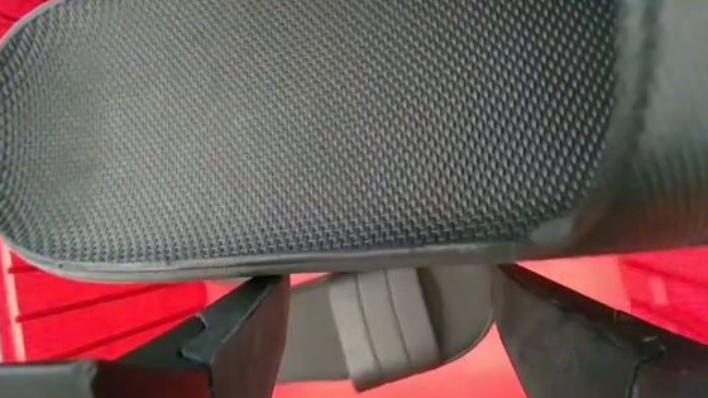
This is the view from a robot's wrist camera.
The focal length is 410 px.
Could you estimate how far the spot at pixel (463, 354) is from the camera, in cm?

Roughly 34.2 cm from the viewpoint.

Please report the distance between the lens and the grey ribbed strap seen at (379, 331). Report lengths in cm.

Around 33.0 cm.

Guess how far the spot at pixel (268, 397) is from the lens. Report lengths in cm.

I'd estimate 8.7 cm.

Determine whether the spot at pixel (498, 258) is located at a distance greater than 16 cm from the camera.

No

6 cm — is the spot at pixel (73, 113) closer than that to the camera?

No

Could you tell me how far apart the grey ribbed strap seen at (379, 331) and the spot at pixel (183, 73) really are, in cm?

27.3 cm

